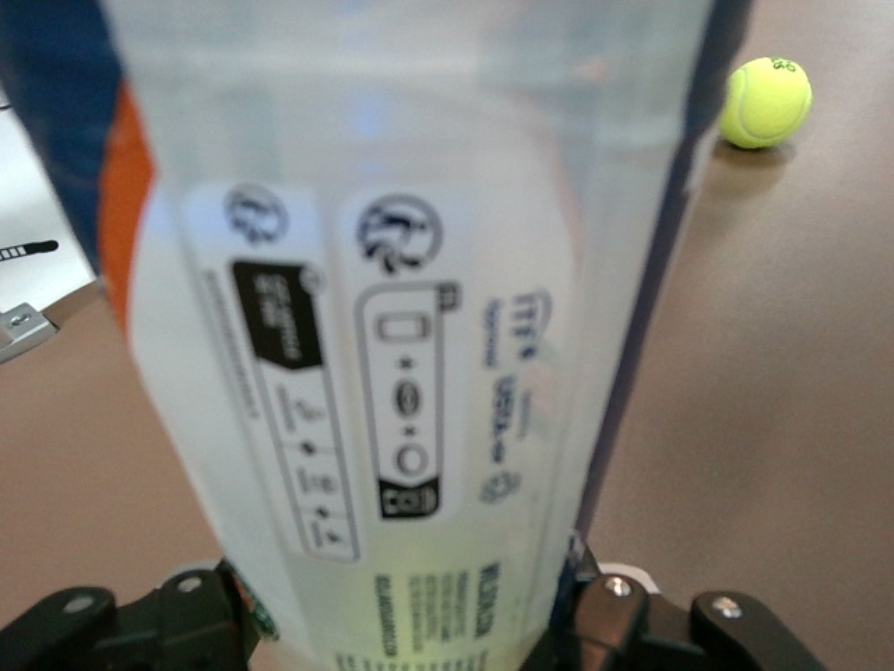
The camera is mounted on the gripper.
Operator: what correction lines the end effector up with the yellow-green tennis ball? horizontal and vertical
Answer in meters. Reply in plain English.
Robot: That's 0.243 meters right and 0.225 meters up.
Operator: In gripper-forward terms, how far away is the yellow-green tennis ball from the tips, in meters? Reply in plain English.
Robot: Roughly 0.252 meters ahead of the tips.
